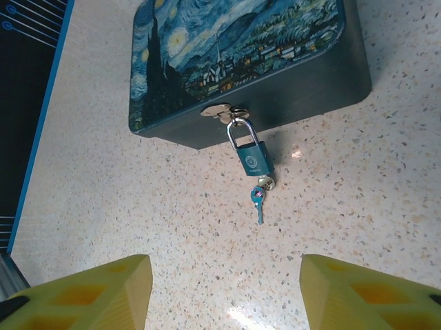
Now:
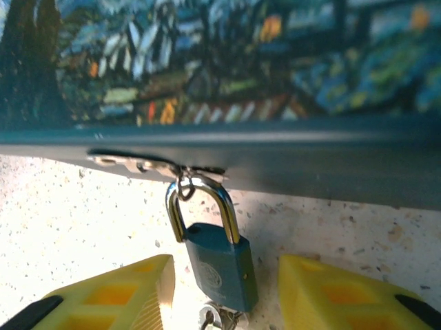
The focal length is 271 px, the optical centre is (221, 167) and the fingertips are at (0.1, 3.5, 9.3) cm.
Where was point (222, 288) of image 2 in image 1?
[257, 165]
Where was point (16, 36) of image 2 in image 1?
[157, 84]
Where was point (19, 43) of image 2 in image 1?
[161, 86]
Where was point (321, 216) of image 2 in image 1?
[295, 129]
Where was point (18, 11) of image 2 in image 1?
[153, 76]
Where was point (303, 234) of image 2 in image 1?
[289, 140]
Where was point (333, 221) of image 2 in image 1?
[300, 129]
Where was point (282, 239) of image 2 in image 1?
[281, 146]
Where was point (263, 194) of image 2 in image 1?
[268, 130]
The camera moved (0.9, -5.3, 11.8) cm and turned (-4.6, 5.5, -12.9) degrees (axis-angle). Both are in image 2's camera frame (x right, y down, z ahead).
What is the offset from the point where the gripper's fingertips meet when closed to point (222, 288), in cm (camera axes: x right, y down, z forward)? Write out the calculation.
In image 1: (257, 165)
Lens distortion: small
With the camera's turn undone = (257, 165) rotated by (4.6, -5.5, 12.9) degrees = (233, 149)
Parallax in y = 149 - 288 = -139 px
Pixels from centre = 149 - 167 = -18 px
Depth = (focal length × move down - pixels from centre × move ahead) / parallax = (271 × (-5.3) - (-18) × 11.8) / (-139) = (-1436.3 - (-212.4)) / (-139) = -1223.9 / (-139) = 8.8 cm
Right of the camera = (x - centre x) × depth / focal length = (222 - 221) × 8.8 / 271 = 0.0 cm
Down from the camera = (y - centre y) × depth / focal length = (288 - 167) × 8.8 / 271 = 3.9 cm
Offset = (right, down, depth) - fingertips = (0.0, 3.9, 8.8) - (0.1, 3.5, 9.3) = (-0.1, 0.4, -0.5) cm
Is that point where the fingertips would close? yes
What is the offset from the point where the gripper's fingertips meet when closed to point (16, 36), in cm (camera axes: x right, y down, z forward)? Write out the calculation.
In image 1: (157, 84)
Lens distortion: small
With the camera's turn undone = (157, 84) rotated by (4.6, -5.5, 12.9) degrees = (151, 41)
Parallax in x = 151 - 16 = 135 px
Pixels from centre = 151 - 221 = -70 px
Depth = (focal length × move right - pixels from centre × move ahead) / parallax = (271 × 0.9 - (-70) × 11.8) / 135 = (243.9 - (-826)) / 135 = 1069.9 / 135 = 7.9 cm
Right of the camera = (x - centre x) × depth / focal length = (16 - 221) × 7.9 / 271 = -6.0 cm
Down from the camera = (y - centre y) × depth / focal length = (36 - 167) × 7.9 / 271 = -3.8 cm
Offset = (right, down, depth) - fingertips = (-6.0, -3.8, 7.9) - (0.1, 3.5, 9.3) = (-6.1, -7.3, -1.4) cm
Is that point where the fingertips would close? no
